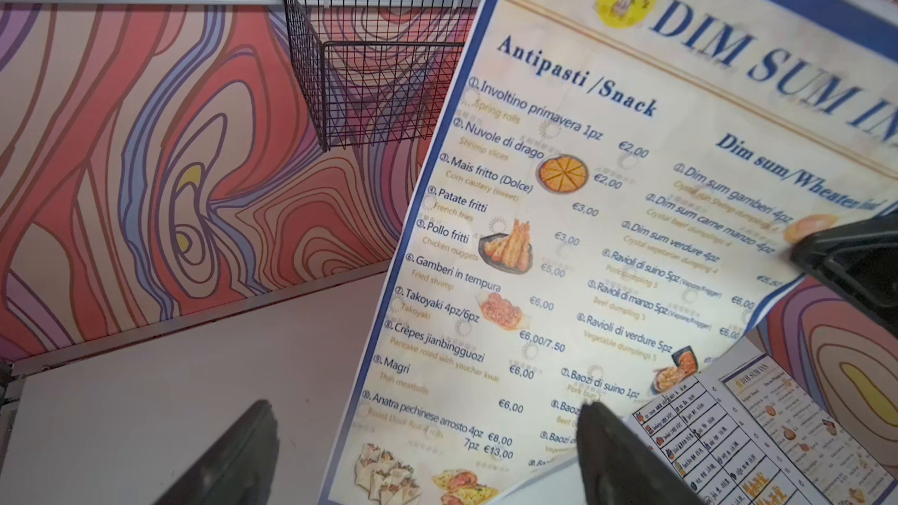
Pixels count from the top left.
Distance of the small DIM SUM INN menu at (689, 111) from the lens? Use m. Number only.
0.145
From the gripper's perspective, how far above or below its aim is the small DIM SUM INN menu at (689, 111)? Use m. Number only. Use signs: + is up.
0.055
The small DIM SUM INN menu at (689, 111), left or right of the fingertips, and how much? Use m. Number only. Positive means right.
0.104
